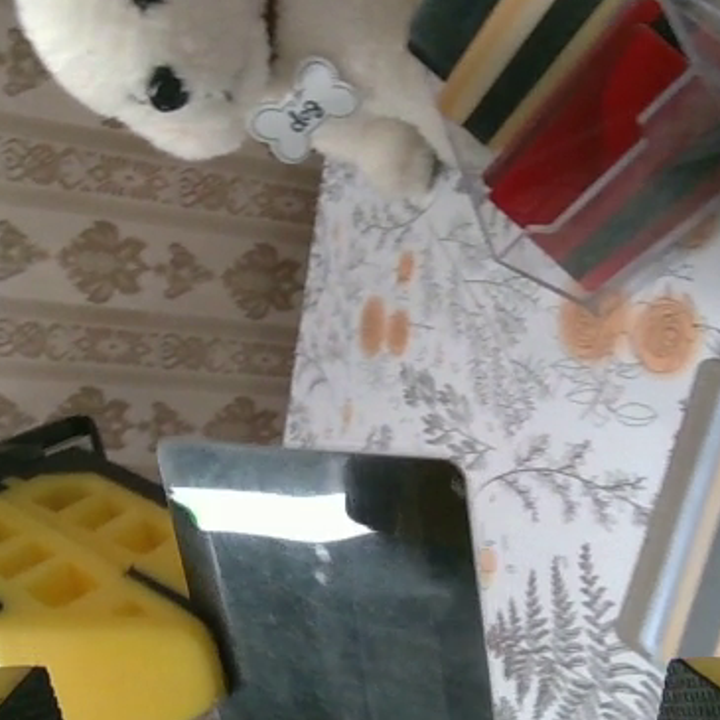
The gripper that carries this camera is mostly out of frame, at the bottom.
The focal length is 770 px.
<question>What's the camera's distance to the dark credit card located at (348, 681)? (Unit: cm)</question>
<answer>11.3 cm.</answer>
